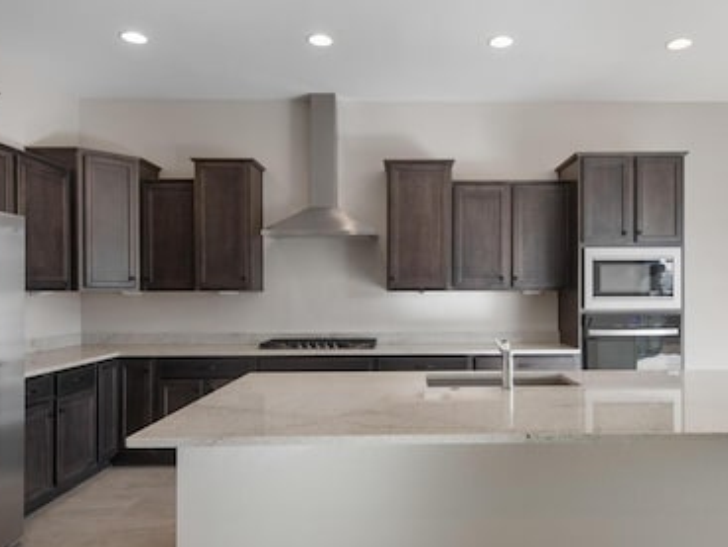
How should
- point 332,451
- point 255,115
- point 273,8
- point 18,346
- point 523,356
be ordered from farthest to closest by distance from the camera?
point 255,115, point 523,356, point 273,8, point 18,346, point 332,451

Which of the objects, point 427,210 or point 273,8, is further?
point 427,210

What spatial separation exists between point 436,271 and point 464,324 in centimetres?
64

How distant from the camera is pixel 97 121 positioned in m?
5.89

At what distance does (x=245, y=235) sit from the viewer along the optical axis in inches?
214

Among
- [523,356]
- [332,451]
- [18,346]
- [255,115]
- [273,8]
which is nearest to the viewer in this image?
[332,451]

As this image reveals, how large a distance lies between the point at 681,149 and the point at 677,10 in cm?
200

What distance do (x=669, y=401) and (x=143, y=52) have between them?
4153mm

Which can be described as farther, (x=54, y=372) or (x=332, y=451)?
(x=54, y=372)

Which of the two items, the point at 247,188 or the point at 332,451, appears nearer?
the point at 332,451

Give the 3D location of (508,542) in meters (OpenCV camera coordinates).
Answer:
(0.53, 0.98, 2.28)

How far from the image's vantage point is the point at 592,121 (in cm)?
570

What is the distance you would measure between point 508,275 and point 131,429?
126 inches

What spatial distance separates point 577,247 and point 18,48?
4.29 m

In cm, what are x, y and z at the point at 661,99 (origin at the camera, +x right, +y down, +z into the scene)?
(259, -150, 564)

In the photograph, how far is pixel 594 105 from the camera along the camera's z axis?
18.8 ft

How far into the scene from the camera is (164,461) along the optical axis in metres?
5.19

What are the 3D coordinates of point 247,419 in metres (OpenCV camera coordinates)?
(-0.39, 0.50, 2.21)

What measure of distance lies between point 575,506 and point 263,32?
11.5 feet

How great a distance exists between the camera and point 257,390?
2899mm

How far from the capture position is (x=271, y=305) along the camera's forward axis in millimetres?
5791

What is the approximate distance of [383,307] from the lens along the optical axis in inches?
225

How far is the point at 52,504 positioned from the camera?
4.24 meters
